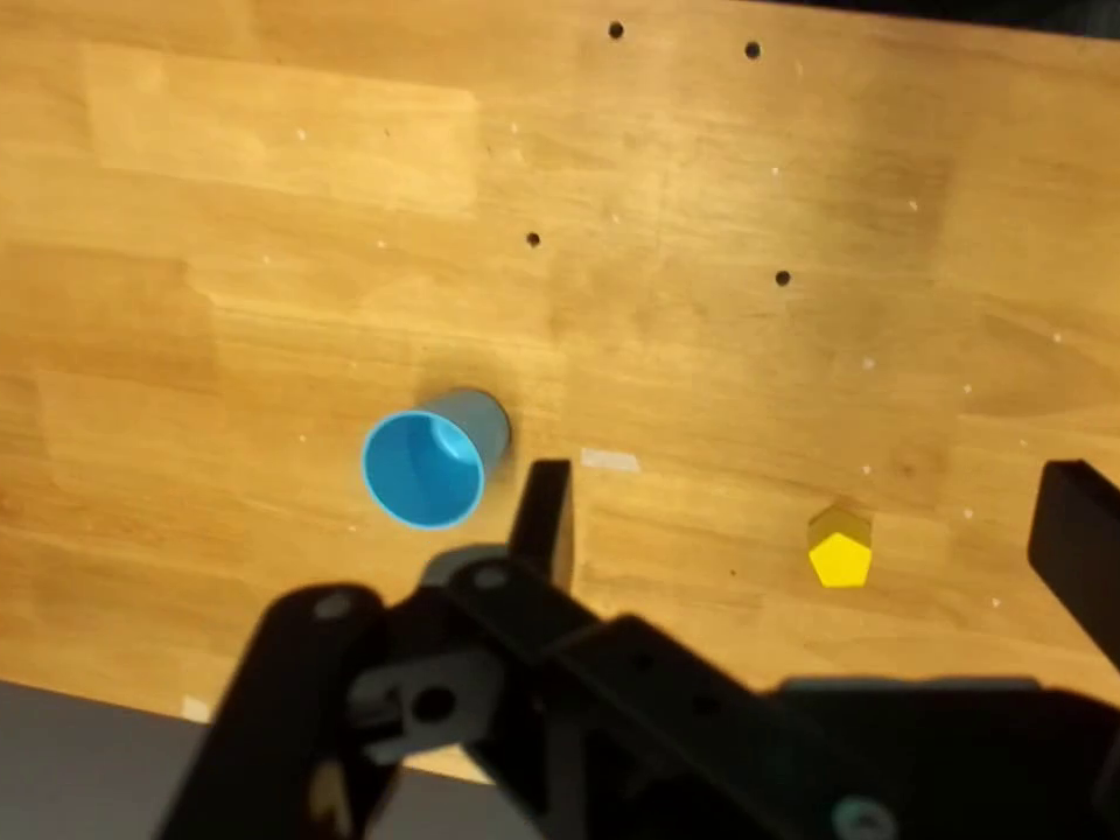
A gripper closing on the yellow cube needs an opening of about 1.5 inches.
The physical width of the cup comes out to 3.7 inches.
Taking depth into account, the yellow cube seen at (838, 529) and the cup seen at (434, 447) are 10.8 inches apart.
